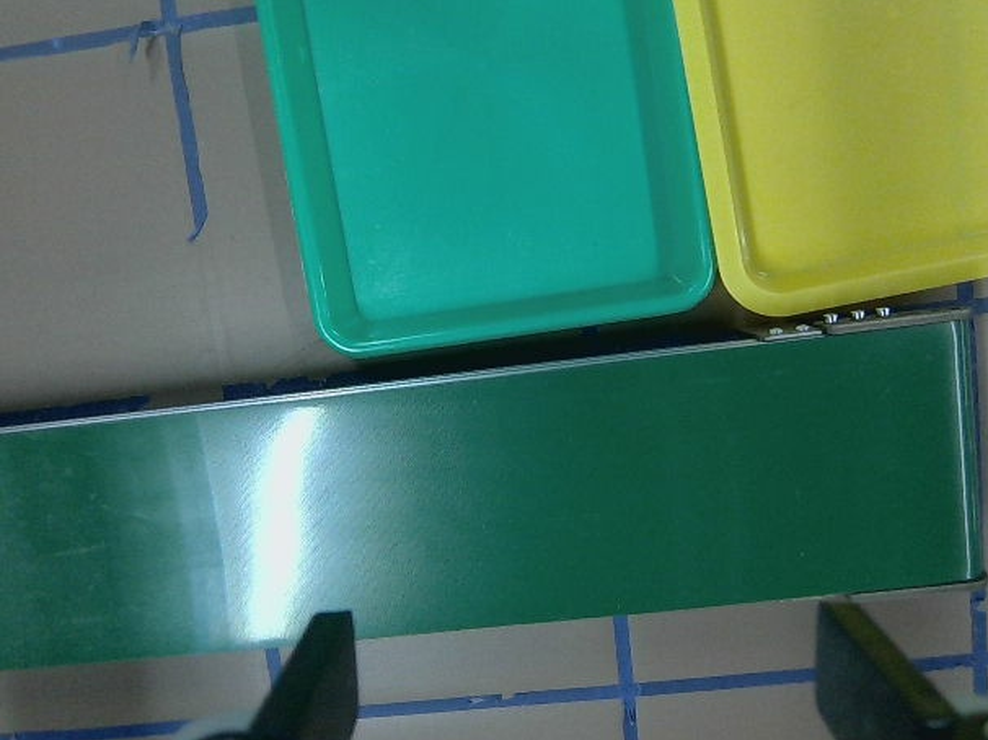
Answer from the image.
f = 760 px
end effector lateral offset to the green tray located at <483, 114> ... 39 millimeters left
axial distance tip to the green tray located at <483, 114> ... 335 millimeters
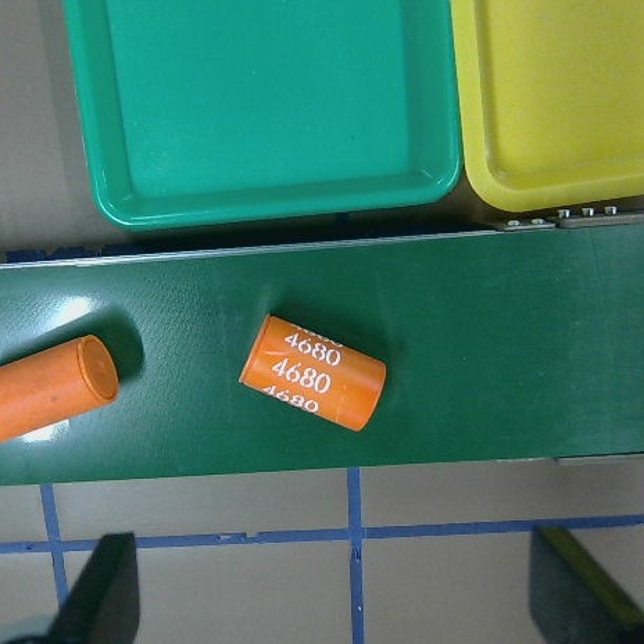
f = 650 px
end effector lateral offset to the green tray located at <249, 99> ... 35 millimeters left
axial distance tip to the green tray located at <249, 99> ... 306 millimeters
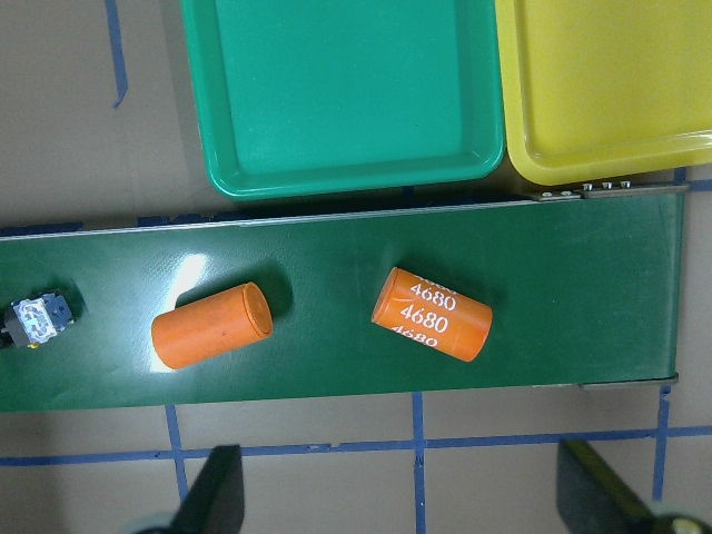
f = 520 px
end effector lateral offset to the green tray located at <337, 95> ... 30 millimeters left
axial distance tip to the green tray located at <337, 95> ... 303 millimeters
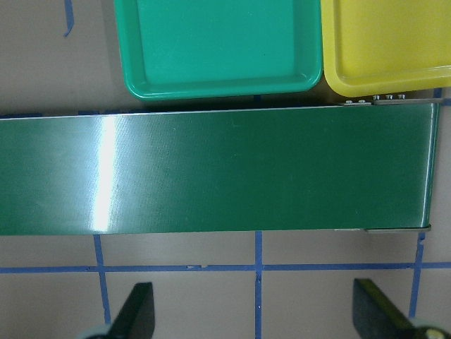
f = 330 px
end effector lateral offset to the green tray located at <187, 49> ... 65 millimeters left
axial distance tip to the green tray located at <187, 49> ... 289 millimeters
